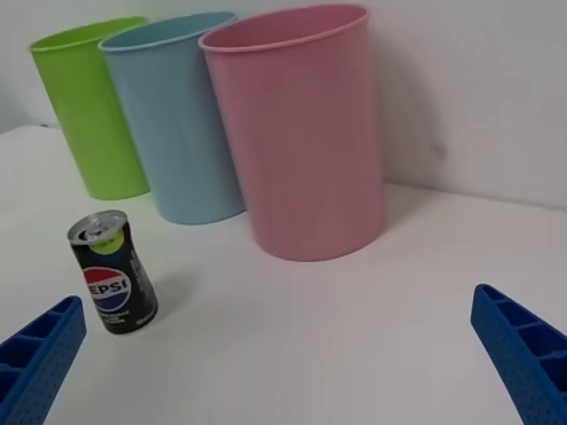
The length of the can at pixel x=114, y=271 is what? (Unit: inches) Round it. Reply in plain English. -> That's around 4 in.
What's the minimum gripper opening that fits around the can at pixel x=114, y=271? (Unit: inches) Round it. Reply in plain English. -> I'd estimate 2 in.
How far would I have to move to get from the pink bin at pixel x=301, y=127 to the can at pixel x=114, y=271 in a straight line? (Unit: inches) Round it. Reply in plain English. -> My estimate is 8 in.
